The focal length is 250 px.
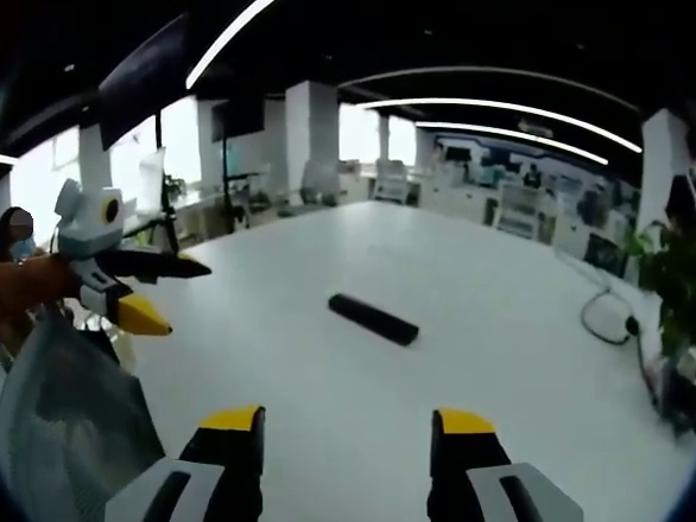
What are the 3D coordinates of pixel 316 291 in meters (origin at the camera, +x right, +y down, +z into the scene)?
(-0.057, 0.054, 0.448)

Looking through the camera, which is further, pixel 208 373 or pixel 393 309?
pixel 393 309

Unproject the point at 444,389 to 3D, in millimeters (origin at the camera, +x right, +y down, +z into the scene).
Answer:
(114, 147, 248)

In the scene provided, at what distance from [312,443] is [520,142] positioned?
16.821ft

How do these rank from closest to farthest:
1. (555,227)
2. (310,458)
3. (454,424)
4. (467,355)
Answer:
(454,424), (310,458), (467,355), (555,227)

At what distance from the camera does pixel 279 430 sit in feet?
0.65

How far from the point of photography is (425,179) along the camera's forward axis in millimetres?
2681

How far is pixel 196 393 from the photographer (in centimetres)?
22.5

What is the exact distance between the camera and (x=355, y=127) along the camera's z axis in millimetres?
4123

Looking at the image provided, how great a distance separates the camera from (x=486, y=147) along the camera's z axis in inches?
153.96

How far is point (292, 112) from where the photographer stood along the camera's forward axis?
10.968ft

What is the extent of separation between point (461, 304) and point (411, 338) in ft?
0.50

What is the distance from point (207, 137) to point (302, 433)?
361.1cm

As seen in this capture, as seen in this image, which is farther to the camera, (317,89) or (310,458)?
(317,89)

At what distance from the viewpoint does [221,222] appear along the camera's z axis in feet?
6.83

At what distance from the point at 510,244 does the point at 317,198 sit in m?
1.88

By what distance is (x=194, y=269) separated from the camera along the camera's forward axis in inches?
9.66

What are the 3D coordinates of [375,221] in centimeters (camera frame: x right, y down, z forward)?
(10.2, -14.7, 91.2)

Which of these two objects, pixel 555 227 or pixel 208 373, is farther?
pixel 555 227

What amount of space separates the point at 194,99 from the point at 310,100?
5.597 feet

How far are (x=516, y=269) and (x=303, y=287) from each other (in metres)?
0.53

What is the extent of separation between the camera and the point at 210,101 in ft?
8.73

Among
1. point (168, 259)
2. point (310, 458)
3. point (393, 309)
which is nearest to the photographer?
point (310, 458)
